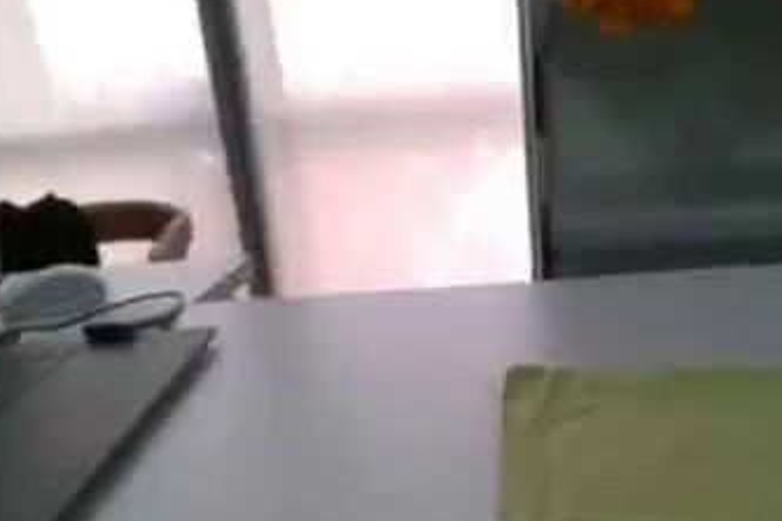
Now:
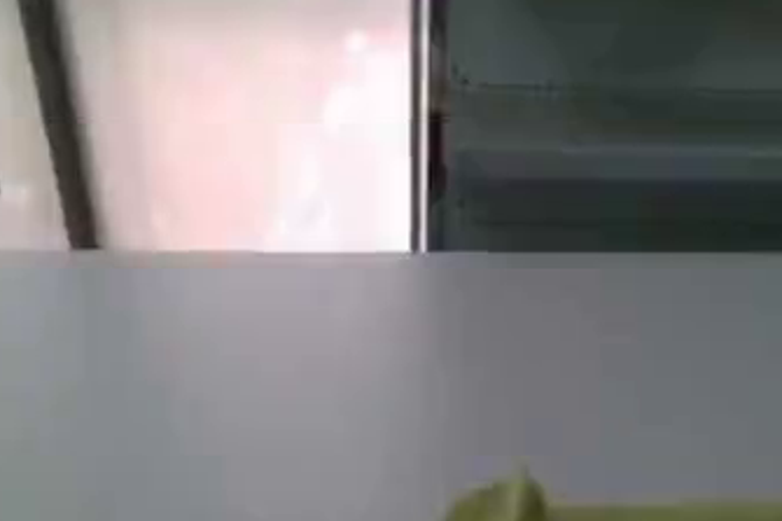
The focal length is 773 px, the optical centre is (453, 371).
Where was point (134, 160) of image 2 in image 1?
[309, 261]
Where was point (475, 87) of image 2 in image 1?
[580, 178]
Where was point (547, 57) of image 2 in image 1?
[639, 148]
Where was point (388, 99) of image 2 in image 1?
[511, 195]
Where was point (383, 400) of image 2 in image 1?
[506, 347]
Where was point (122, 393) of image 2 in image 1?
[367, 351]
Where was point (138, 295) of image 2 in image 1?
[363, 313]
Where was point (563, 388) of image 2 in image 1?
[608, 337]
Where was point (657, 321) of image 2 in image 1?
[674, 305]
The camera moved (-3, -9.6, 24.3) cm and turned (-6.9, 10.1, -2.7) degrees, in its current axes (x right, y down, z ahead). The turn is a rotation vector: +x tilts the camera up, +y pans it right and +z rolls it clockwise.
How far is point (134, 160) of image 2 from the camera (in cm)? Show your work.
Same point in image 1: (309, 261)
Lens distortion: small
Without the rotation = (309, 261) rotated by (6.9, -10.1, 2.7) degrees = (164, 145)
Parallax in x = 164 − 134 = 30 px
Pixels from centre = 164 − 453 = -289 px
Depth = (focal length × move right − pixels from centre × move ahead) ÷ parallax = (773 × (-3) − (-289) × 24.3) ÷ 30 = (-2319 − (-7022.7)) ÷ 30 = 4703.7 ÷ 30 = 156.8 cm
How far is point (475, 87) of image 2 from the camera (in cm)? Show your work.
Same point in image 1: (580, 178)
Lens distortion: small
Without the rotation = (580, 178) rotated by (6.9, -10.1, 2.7) degrees = (456, 82)
Parallax in x = 456 − 475 = -19 px
Pixels from centre = 456 − 453 = 3 px
Depth = (focal length × move right − pixels from centre × move ahead) ÷ parallax = (773 × (-3) − 3 × 24.3) ÷ (-19) = (-2319 − 72.9) ÷ (-19) = -2391.9 ÷ (-19) = 125.9 cm
